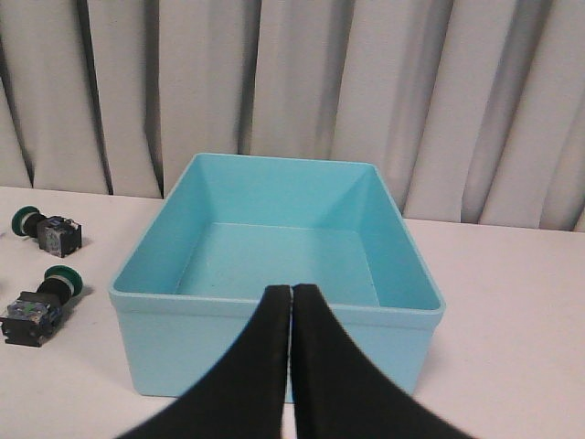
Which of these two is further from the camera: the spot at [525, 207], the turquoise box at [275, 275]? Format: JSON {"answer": "spot at [525, 207]"}
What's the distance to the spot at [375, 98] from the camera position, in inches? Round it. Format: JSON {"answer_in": 23}
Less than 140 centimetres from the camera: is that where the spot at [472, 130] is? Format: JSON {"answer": true}
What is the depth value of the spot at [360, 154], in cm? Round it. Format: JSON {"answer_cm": 63}
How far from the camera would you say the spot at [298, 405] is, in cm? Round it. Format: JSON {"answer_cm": 9}
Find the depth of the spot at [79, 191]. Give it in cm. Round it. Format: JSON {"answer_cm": 68}
